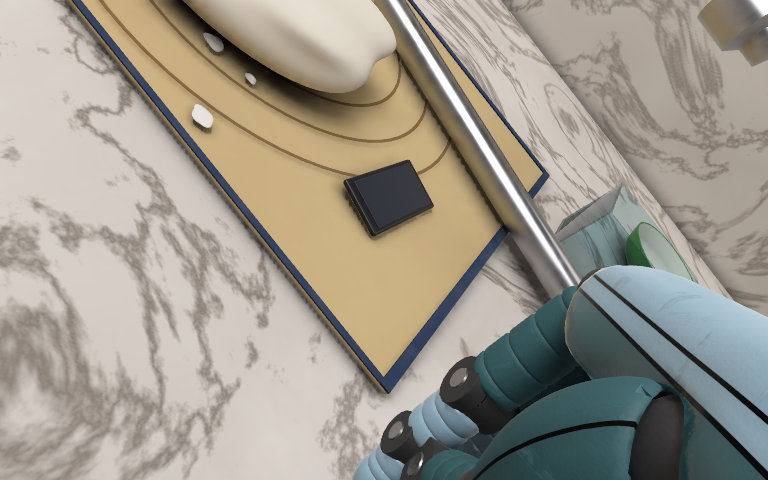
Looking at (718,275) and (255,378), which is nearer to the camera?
(255,378)

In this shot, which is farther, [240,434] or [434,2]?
[434,2]

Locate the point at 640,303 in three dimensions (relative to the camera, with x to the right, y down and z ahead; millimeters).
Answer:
(43, 11, 94)

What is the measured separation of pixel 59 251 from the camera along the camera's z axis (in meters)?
0.420

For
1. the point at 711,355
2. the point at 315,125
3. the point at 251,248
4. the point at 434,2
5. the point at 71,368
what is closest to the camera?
the point at 711,355

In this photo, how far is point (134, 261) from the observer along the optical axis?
455 mm

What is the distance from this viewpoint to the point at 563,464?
7.7 centimetres

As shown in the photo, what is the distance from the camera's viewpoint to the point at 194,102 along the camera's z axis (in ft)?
1.882

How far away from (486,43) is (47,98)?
40.18 inches

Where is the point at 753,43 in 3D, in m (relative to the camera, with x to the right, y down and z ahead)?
(0.418, -0.222, 0.630)

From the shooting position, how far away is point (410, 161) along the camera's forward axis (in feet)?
2.495

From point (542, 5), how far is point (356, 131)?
1023 millimetres

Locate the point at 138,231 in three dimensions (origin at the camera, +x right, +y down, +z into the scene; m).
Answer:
(-0.207, -0.007, 0.471)

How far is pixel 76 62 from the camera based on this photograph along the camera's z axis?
515 millimetres

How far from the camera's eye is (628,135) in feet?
5.047

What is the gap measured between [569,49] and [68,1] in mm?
1307

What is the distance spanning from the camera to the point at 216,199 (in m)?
0.543

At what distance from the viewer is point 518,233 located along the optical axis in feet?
2.763

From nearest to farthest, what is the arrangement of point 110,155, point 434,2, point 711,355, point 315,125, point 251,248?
point 711,355, point 110,155, point 251,248, point 315,125, point 434,2

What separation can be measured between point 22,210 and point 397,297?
366mm

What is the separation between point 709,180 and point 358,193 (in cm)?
123.5

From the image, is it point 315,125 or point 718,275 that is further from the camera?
point 718,275

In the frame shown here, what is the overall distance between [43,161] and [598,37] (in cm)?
141.2
